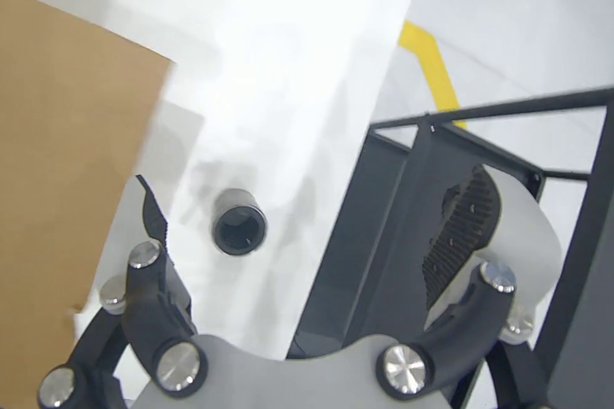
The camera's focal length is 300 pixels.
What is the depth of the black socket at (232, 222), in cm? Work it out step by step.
Physical size ≈ 4.7 cm
Opposite edges: (212, 222), (266, 222)
Size in pixels = 266 - 212 = 54 px
Depth = focal length × physical size / size in pixels = 300 × 4.7 / 54 = 26.1 cm
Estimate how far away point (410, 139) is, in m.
1.071
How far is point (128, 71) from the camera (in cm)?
15.1
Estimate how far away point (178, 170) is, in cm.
31.2
